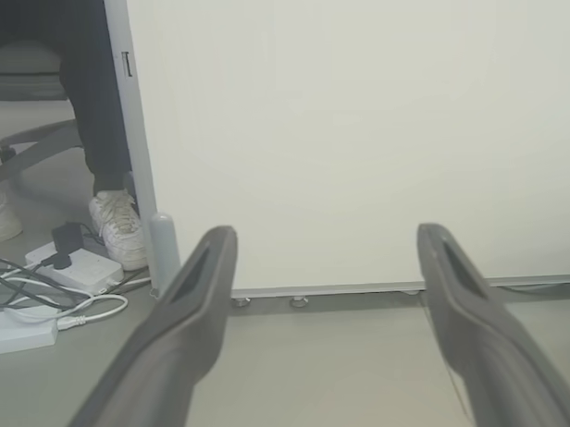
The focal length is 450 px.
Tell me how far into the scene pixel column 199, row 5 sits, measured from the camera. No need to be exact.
It's roughly 64 cm from the lens.
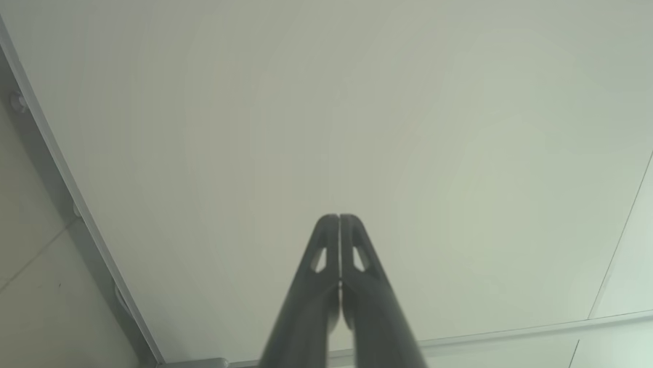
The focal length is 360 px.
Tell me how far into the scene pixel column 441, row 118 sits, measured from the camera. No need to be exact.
It's roughly 66 cm from the lens.
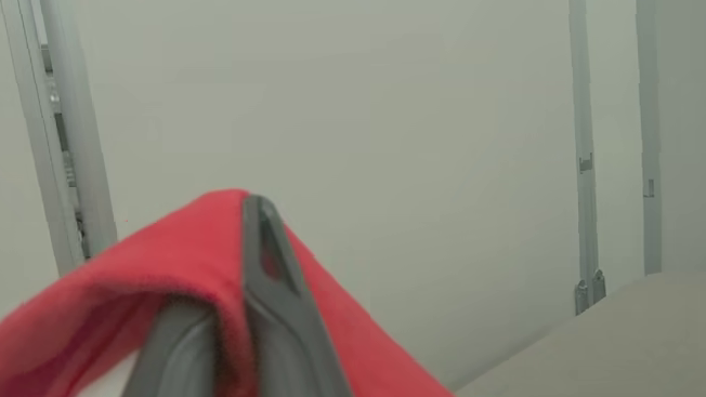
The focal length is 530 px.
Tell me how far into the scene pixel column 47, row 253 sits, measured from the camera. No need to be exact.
It's roughly 53 cm from the lens.
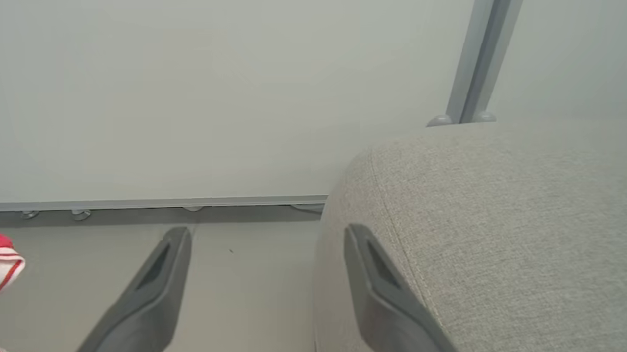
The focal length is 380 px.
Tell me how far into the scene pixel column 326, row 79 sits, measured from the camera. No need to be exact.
It's roughly 63 cm from the lens.
